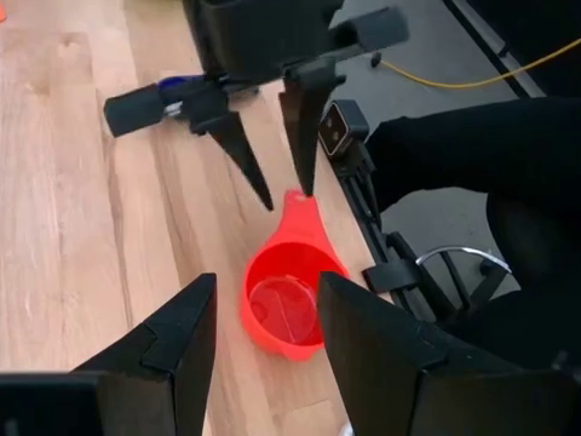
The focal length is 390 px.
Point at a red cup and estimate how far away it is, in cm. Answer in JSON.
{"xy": [291, 291], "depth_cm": 32.9}
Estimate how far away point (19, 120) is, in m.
0.391
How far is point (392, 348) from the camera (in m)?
0.065
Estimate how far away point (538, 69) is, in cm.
188.2
